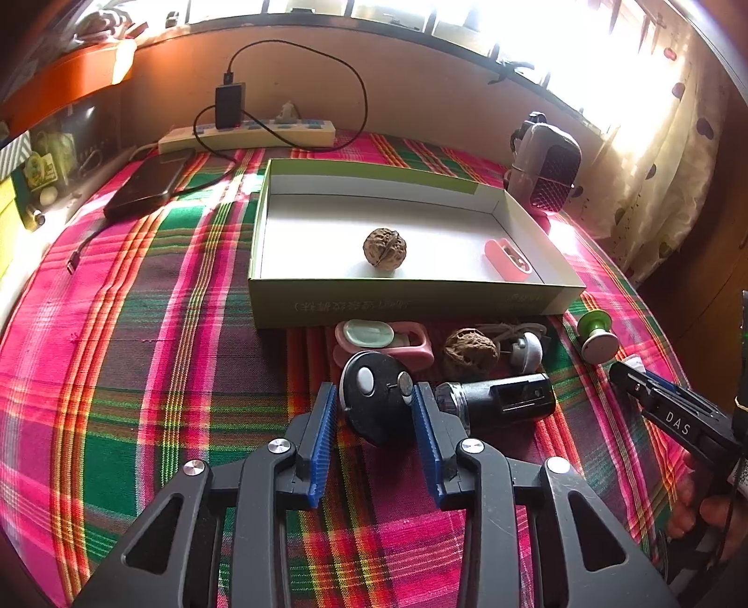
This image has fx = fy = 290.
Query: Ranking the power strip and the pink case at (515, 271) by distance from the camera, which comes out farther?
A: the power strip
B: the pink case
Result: A
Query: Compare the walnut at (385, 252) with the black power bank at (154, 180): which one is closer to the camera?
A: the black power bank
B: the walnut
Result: B
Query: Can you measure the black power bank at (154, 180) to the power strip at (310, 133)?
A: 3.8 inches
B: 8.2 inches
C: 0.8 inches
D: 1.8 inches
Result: B
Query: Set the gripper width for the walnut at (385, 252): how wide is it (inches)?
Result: 1.1 inches
